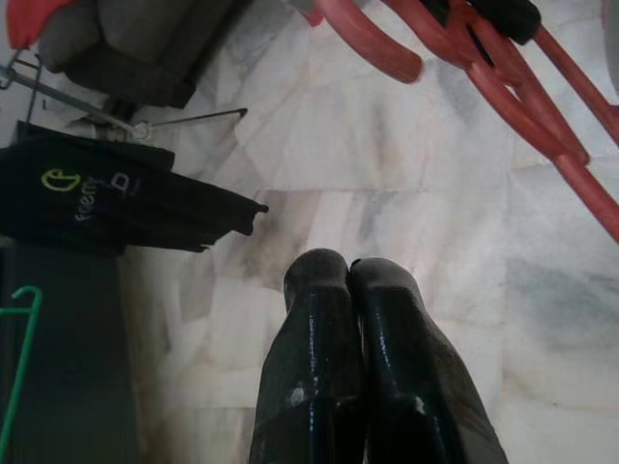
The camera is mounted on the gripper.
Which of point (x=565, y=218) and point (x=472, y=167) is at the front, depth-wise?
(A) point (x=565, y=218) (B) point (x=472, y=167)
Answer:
A
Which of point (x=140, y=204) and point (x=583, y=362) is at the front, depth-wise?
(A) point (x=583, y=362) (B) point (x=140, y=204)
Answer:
A
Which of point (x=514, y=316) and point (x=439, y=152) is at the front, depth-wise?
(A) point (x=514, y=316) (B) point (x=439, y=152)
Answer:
A
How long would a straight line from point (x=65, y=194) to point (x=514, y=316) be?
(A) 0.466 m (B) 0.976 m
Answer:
B
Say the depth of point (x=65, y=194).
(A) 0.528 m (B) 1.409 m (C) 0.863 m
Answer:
C
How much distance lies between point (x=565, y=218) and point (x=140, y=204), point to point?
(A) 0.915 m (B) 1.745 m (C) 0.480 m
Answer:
A
